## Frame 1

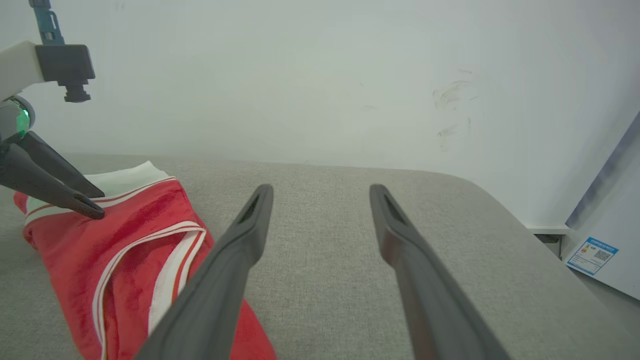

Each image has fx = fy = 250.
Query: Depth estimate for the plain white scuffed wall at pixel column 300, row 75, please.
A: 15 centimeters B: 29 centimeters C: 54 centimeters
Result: C
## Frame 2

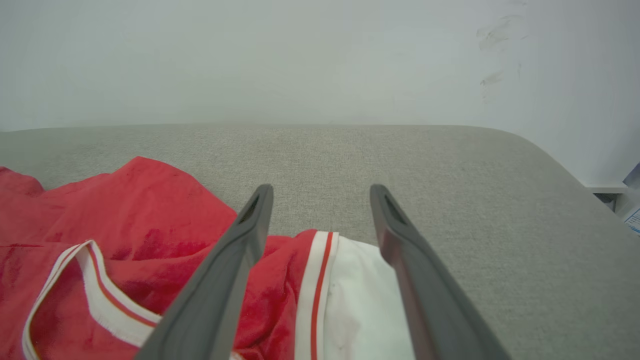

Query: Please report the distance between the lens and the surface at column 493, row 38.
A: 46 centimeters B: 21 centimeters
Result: A
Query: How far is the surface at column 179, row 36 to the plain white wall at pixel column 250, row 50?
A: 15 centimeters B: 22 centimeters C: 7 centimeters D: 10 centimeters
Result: A
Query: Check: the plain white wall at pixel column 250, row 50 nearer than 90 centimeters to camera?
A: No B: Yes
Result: B
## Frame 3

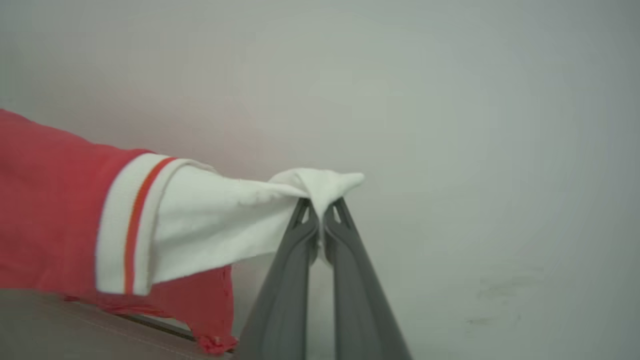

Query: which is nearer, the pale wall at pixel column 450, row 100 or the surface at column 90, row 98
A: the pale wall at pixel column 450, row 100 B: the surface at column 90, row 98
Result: A
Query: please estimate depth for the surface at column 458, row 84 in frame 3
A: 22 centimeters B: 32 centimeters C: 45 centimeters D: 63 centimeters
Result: A
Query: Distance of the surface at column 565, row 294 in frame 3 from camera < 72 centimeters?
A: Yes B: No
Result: A
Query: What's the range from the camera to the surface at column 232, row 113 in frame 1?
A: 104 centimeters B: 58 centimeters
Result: B
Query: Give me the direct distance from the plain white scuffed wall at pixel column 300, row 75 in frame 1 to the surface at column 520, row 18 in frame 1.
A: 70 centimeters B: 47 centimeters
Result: B
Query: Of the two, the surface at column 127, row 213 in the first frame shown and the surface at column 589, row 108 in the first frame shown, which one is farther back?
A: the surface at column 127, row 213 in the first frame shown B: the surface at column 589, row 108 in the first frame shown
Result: B
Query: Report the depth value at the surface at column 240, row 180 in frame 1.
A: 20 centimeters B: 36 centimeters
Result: B
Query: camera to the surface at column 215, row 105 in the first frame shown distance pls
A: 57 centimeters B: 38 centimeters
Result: A
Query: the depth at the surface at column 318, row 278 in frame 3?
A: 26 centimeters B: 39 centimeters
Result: B
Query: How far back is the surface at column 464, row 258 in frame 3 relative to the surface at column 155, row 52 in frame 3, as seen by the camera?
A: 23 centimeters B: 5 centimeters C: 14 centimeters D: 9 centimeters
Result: D
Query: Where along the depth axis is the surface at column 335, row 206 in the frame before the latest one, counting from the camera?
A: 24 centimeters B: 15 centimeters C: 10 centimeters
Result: A
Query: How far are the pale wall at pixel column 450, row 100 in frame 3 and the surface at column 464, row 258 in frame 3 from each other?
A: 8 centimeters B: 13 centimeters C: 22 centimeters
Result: C
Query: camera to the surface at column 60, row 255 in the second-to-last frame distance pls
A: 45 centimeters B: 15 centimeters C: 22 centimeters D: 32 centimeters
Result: B
